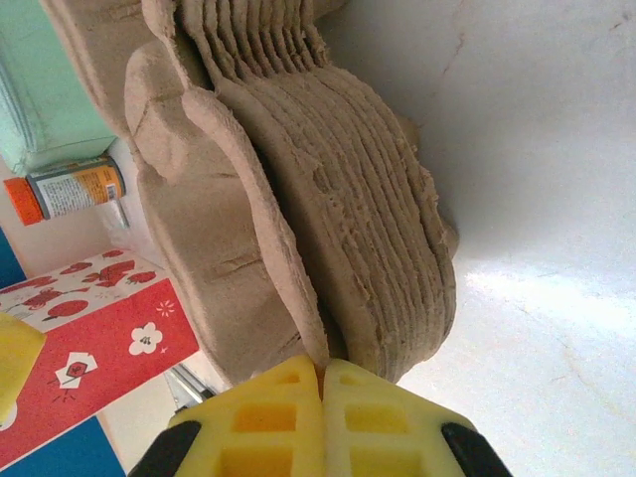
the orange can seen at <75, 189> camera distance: 427 millimetres
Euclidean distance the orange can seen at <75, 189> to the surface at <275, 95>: 419 millimetres
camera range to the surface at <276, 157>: 88 millimetres
